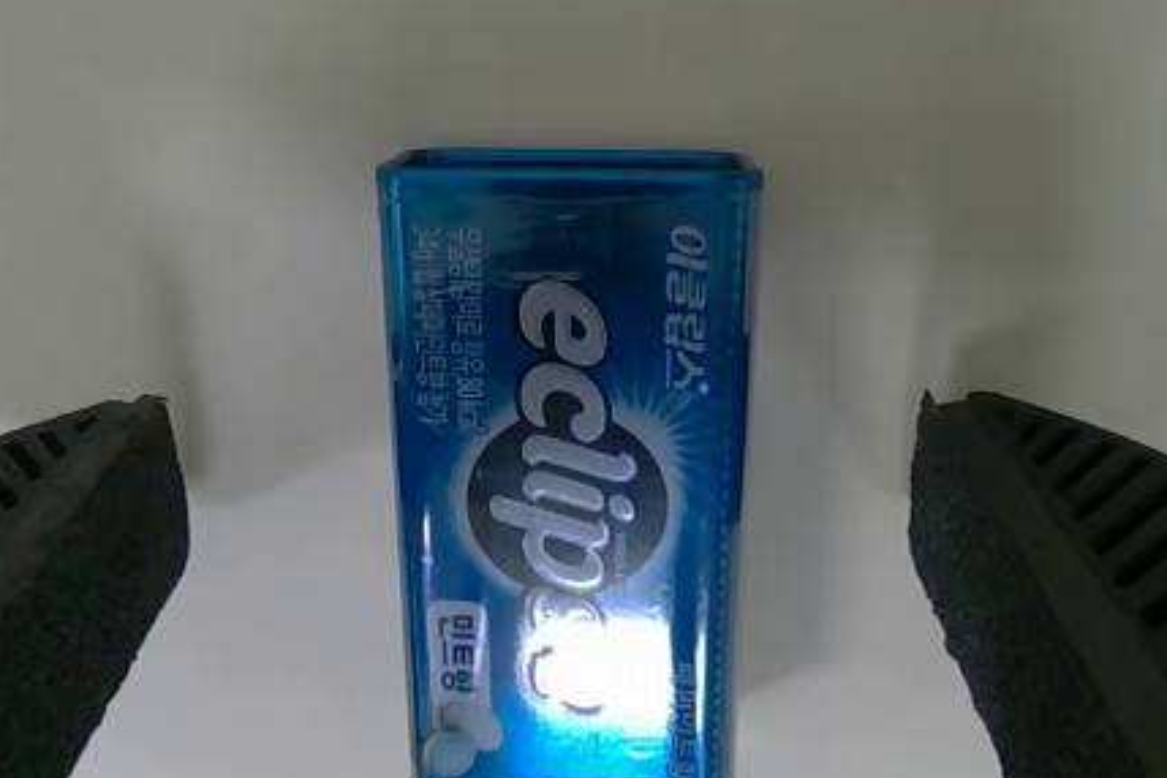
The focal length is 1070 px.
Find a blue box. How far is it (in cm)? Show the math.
Position in the image: (572, 297)
Endpoints: (398, 485), (741, 485)
Apparent span = 741 - 398 = 343 px
True span ~ 3.7 cm
Distance = focal length * true span / apparent span = 1070 * 3.7 / 343 = 11.5 cm
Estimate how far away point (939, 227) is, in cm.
12.5
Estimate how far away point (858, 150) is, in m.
0.122
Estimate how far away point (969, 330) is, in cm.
12.8
